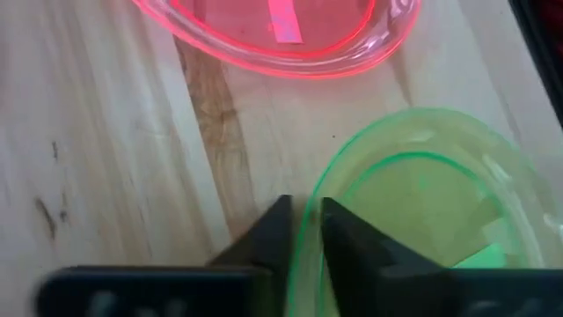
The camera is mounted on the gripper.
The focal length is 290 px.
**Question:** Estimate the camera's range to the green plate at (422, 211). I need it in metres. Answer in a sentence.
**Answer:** From the lens, the green plate at (422, 211) is about 0.130 m away.

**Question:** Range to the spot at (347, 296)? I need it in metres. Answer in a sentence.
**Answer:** The range from the camera to the spot at (347, 296) is 0.075 m.

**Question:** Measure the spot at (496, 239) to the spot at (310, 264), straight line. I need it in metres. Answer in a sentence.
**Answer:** Between the spot at (496, 239) and the spot at (310, 264), the distance is 0.103 m.

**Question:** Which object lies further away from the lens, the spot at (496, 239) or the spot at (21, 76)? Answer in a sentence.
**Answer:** Given the spot at (496, 239) and the spot at (21, 76), the farther one from the lens is the spot at (496, 239).

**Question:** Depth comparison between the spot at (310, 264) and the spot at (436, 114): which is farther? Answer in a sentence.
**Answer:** Comparing how far the spot at (310, 264) and the spot at (436, 114) are from the camera, the farther is the spot at (436, 114).

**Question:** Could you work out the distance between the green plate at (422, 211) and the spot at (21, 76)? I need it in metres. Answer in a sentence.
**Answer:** As the crow flies, the green plate at (422, 211) to the spot at (21, 76) is 0.158 m.

